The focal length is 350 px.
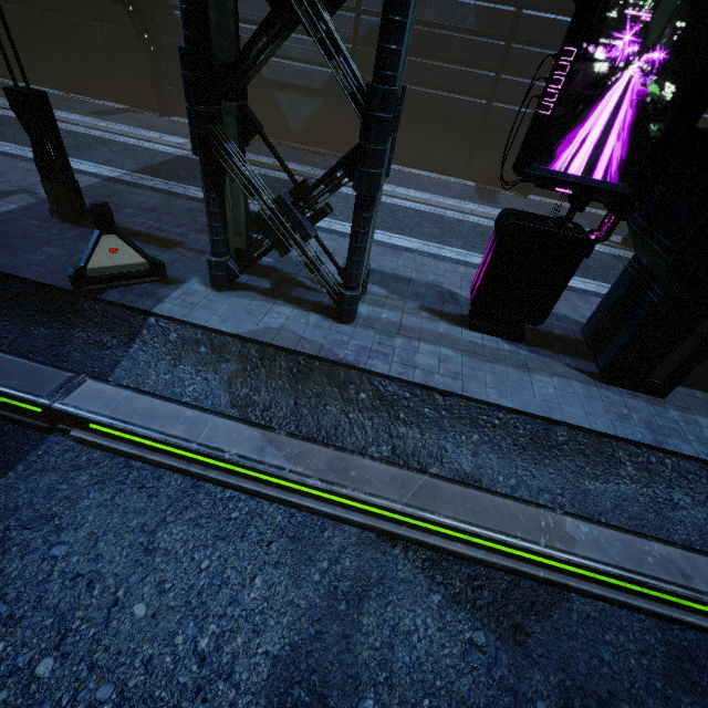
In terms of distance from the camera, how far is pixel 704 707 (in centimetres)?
409

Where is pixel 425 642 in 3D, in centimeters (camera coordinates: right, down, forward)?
(84, 339, 416)

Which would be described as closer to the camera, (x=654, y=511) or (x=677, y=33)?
(x=677, y=33)

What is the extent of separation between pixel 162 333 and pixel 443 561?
19.2ft

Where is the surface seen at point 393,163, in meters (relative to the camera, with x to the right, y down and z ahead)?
(1.93, -9.37, 17.38)

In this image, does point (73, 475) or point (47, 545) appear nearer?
point (47, 545)

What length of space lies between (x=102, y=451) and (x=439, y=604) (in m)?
5.23

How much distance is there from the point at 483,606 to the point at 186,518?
4.07m

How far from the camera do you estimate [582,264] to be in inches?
430

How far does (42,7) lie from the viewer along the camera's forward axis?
16328mm

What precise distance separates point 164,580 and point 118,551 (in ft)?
2.34

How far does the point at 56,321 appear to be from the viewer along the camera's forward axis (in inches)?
256

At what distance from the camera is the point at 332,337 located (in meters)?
6.44

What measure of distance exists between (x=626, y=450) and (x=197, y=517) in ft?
21.7

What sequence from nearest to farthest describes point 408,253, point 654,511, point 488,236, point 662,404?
point 654,511
point 662,404
point 408,253
point 488,236

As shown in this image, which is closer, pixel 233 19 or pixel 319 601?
pixel 319 601

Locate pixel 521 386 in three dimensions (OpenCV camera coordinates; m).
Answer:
(2.93, 0.57, 6.20)

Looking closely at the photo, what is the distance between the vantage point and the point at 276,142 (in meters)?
17.1

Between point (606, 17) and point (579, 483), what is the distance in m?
6.41

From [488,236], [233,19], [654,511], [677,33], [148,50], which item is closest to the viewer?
[677,33]

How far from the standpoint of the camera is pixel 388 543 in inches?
195

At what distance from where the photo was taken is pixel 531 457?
5824 mm

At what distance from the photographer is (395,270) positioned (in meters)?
8.81
